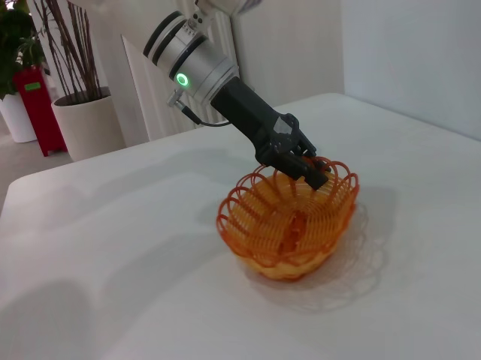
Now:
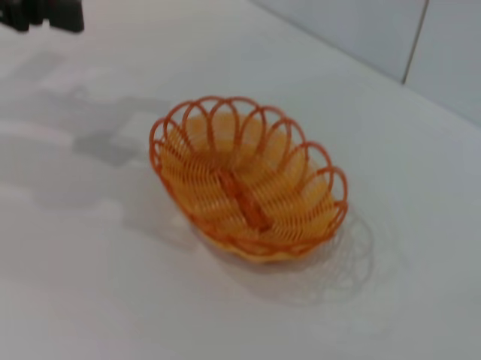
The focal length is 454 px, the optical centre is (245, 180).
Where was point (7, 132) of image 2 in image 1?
[179, 213]
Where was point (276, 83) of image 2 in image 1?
[406, 169]
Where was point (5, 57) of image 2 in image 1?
[179, 164]
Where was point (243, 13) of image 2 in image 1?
[374, 119]
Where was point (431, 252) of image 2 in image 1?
out of view
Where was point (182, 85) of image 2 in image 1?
hidden
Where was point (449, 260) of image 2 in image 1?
out of view
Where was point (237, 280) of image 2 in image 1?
[370, 324]
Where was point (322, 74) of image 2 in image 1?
[453, 159]
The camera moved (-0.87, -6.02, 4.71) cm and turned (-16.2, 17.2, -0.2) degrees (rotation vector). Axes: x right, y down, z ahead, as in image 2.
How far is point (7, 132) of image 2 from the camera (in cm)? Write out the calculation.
Same point in image 1: (179, 213)
Lens distortion: small
Without the rotation = (179, 213) rotated by (16.2, -17.2, 0.2) degrees = (25, 78)
Parallax in y = 78 - 132 = -54 px
Pixels from centre = 78 - 180 = -102 px
Depth = (focal length × move down - pixels from centre × move ahead) / parallax = (454 × (-6.02) - (-102) × 4.71) / (-54) = (-2733.08 - (-480.42)) / (-54) = -2252.66 / (-54) = 41.7 cm
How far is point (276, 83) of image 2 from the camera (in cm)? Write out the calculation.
Same point in image 1: (406, 169)
Lens distortion: small
Without the rotation = (406, 169) rotated by (16.2, -17.2, 0.2) degrees = (267, 40)
Parallax in y = 40 - 83 = -43 px
Pixels from centre = 40 - 180 = -140 px
Depth = (focal length × move down - pixels from centre × move ahead) / parallax = (454 × (-6.02) - (-140) × 4.71) / (-43) = (-2733.08 - (-659.4)) / (-43) = -2073.68 / (-43) = 48.2 cm
